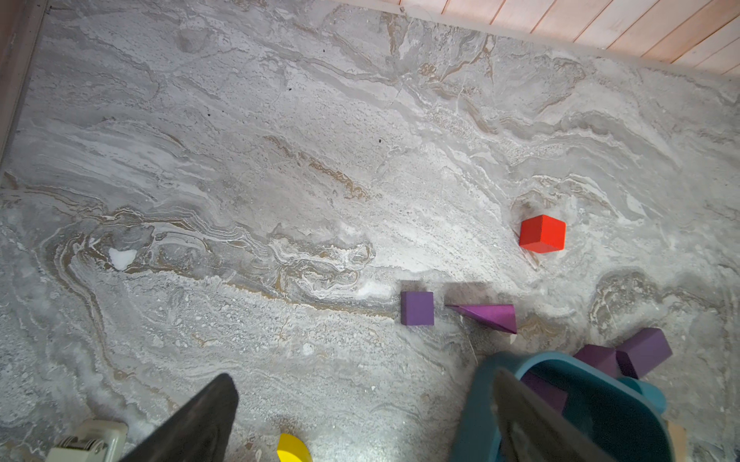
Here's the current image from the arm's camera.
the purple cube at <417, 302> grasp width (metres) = 0.031
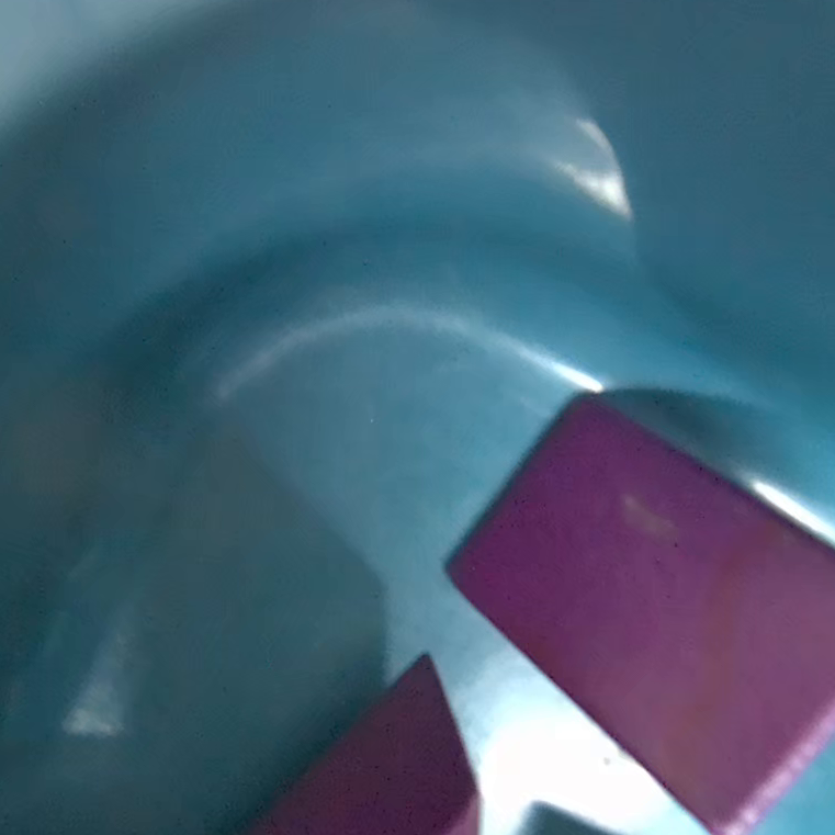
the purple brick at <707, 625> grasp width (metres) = 0.027
